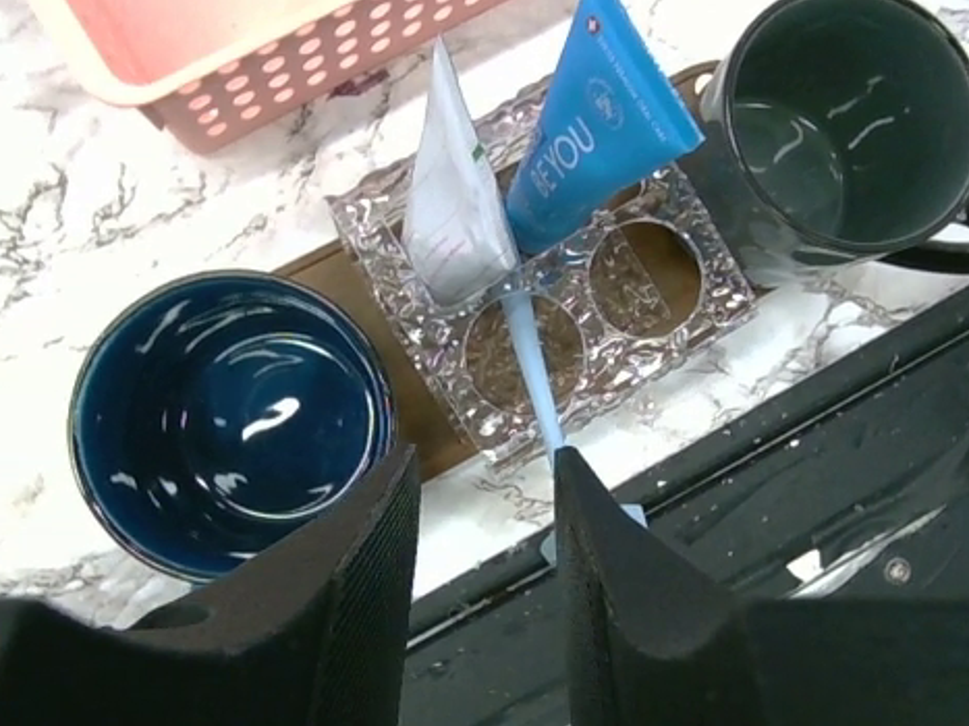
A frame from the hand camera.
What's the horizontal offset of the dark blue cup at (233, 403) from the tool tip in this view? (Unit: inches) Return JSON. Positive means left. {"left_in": 3.9}
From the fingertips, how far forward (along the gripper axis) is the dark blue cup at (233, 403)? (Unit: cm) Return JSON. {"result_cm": 9.9}
